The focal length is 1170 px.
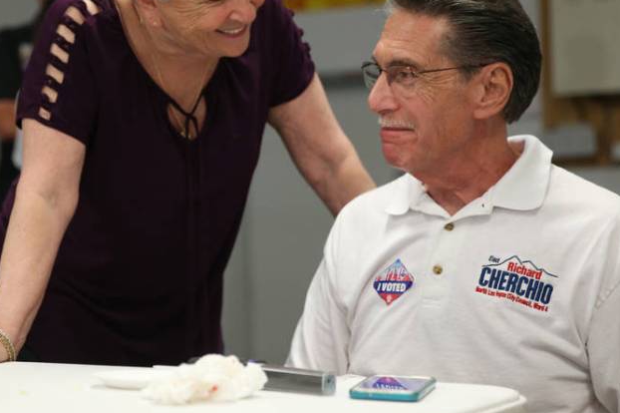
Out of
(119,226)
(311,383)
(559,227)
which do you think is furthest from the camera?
(119,226)

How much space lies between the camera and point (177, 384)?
126 centimetres

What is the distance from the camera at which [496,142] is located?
1.86 m

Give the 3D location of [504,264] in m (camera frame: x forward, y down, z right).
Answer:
(1.73, 0.09, 0.29)

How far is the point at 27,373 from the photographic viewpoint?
4.99ft

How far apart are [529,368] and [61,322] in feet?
2.81

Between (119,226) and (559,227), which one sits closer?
(559,227)

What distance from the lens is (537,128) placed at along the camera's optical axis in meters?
5.55

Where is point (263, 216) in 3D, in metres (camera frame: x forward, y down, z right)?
(6.23, 0.06, -0.25)

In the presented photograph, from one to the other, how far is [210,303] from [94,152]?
40cm

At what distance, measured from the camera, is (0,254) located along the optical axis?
2.09 meters

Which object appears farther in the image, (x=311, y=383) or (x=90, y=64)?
(x=90, y=64)

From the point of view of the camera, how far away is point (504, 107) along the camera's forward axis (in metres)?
1.84

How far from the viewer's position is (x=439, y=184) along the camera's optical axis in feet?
6.09

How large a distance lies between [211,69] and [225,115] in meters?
0.09

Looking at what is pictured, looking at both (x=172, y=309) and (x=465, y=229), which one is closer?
(x=465, y=229)

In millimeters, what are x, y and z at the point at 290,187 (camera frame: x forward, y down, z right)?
(6175, -103, -103)

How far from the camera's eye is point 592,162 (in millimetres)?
5416

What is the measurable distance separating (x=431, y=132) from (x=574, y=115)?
3.77 m

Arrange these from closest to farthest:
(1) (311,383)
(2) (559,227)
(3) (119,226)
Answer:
1. (1) (311,383)
2. (2) (559,227)
3. (3) (119,226)

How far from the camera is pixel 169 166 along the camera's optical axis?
6.72 feet

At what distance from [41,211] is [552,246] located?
0.80 metres

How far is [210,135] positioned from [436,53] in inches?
18.3
